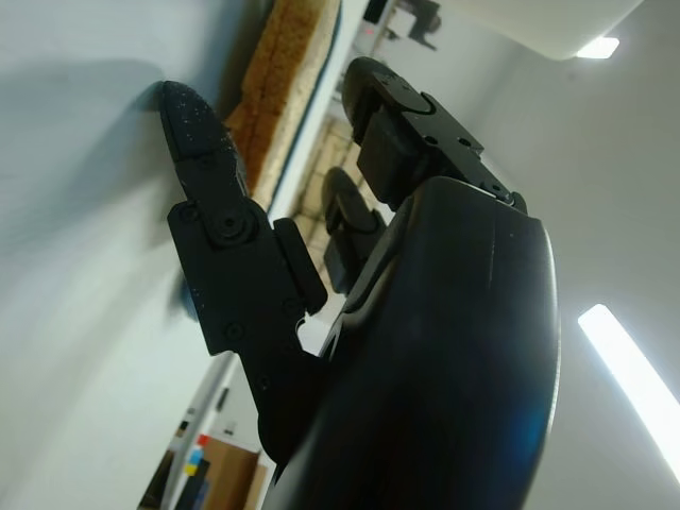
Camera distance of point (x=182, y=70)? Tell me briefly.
The camera is separated from point (x=182, y=70) by 4.2 in.
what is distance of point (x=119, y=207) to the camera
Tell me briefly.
In camera coordinates, point (x=119, y=207) has a depth of 4.2 in.
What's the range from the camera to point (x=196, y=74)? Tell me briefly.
Point (x=196, y=74) appears at a camera distance of 4.6 in.
